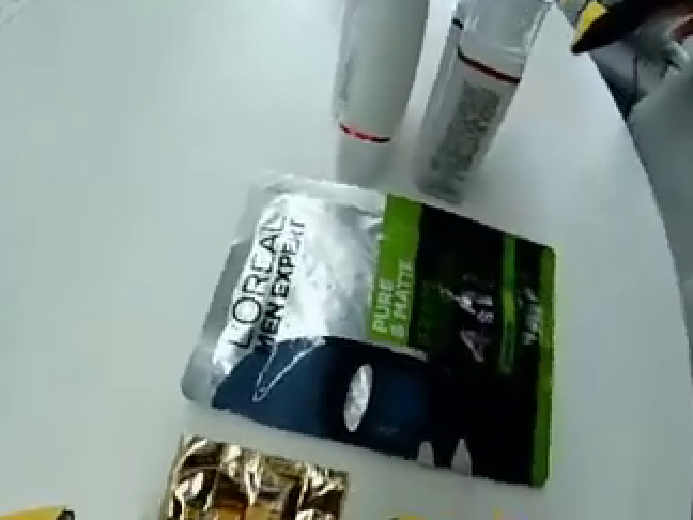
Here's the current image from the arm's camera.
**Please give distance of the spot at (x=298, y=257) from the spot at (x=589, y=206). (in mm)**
~199 mm

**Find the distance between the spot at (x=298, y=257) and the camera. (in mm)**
~198 mm

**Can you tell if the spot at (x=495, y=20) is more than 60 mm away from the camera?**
yes

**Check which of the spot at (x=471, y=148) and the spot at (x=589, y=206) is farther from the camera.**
the spot at (x=589, y=206)

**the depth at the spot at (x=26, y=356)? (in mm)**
~151 mm

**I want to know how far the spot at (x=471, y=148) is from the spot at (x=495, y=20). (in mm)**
~65 mm

